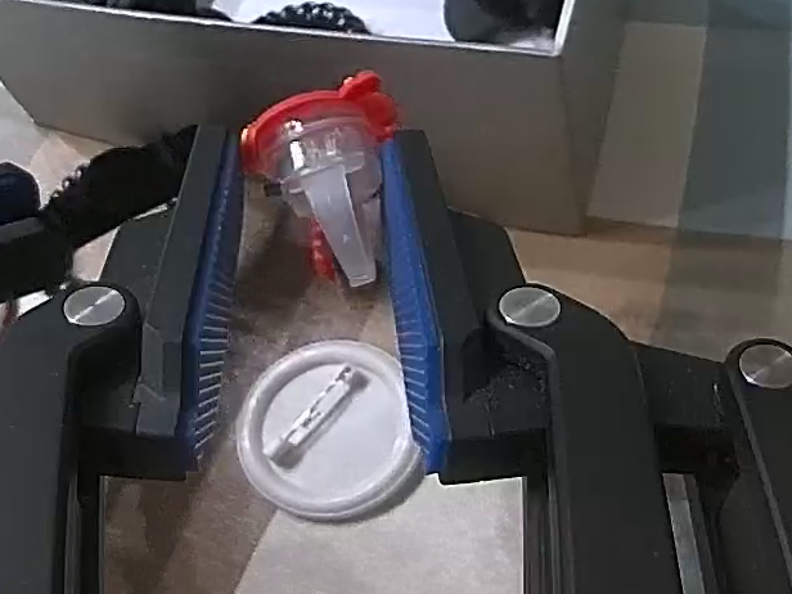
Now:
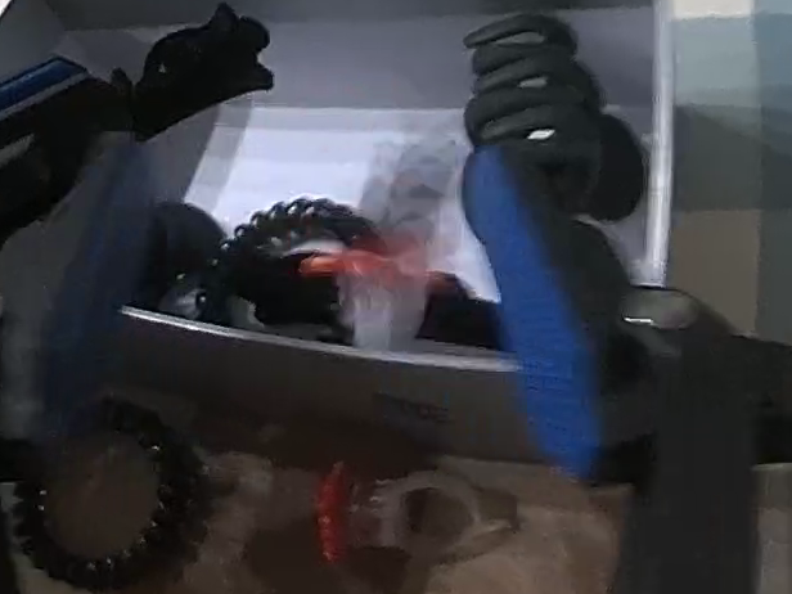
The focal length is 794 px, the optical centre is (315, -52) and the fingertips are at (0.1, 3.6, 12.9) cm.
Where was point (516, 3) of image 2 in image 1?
out of view
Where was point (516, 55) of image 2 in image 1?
out of view
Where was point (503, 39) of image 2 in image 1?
out of view
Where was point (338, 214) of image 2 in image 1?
[339, 13]
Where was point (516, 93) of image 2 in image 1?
out of view
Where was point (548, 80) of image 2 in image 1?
out of view
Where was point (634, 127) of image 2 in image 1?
out of view
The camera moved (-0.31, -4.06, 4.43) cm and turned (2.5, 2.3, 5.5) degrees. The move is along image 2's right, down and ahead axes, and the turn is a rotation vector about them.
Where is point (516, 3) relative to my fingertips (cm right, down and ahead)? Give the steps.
Match in image 1: out of view, so can't triangulate
Depth ~ 17.8 cm
Right of the camera = (x - centre x) * depth / focal length = (516 - 315) * 17.8 / 794 = 4.5 cm
Down from the camera = (y - centre y) * depth / focal length = (3 - (-52)) * 17.8 / 794 = 1.2 cm
Offset = (right, down, depth) - fingertips = (4.5, 1.2, 17.8) - (0.1, 3.6, 12.9) = (4.4, -2.4, 4.9) cm
Between the fingers? no
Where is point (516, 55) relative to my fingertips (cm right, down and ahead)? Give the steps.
Match in image 1: out of view, so can't triangulate
Depth ~ 16.7 cm
Right of the camera ~ 4.4 cm
Down from the camera ~ 2.3 cm
Offset = (right, down, depth) - fingertips = (4.4, 2.3, 16.7) - (0.1, 3.6, 12.9) = (4.3, -1.3, 3.8) cm
Between the fingers? no
